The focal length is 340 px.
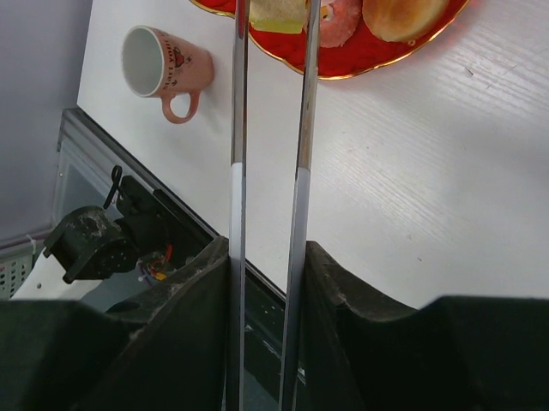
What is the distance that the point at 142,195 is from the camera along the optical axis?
0.515 m

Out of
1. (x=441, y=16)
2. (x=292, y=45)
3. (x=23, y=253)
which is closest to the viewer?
(x=441, y=16)

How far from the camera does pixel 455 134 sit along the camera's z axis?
284 mm

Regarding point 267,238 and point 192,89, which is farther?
point 267,238

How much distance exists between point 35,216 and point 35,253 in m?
0.083

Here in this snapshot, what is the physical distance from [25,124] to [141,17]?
11.40 inches

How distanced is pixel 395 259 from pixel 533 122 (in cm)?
16.2

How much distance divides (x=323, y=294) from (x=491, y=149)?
0.257 metres

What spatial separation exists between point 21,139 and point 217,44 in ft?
1.359

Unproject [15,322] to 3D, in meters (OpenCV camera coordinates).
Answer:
(-0.025, 0.012, 0.032)

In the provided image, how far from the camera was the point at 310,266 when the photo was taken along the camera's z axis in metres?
0.111

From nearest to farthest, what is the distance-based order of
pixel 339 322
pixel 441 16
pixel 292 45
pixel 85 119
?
pixel 339 322
pixel 441 16
pixel 292 45
pixel 85 119

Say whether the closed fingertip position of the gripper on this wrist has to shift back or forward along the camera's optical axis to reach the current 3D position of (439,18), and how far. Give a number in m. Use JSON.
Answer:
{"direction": "forward", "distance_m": 0.091}

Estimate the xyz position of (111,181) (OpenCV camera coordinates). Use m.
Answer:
(-0.272, -0.036, 0.565)

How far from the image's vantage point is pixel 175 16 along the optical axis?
42.0 cm

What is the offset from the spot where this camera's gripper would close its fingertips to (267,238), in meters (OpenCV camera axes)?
(-0.004, 0.025, 0.268)

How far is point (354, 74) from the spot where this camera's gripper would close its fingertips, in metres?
0.200

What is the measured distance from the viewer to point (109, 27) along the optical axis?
492 millimetres

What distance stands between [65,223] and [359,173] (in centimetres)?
34.6

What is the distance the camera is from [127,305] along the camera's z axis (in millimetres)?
73

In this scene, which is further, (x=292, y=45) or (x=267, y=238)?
(x=267, y=238)

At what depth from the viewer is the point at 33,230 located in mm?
707

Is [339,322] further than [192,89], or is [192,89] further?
[192,89]

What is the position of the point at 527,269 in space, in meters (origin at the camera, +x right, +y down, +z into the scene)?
(0.212, 0.055, 0.276)

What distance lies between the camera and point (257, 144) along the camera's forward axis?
395mm

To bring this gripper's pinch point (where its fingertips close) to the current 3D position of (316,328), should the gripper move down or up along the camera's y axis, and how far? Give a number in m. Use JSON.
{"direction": "down", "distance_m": 0.018}

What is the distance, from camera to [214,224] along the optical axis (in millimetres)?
461
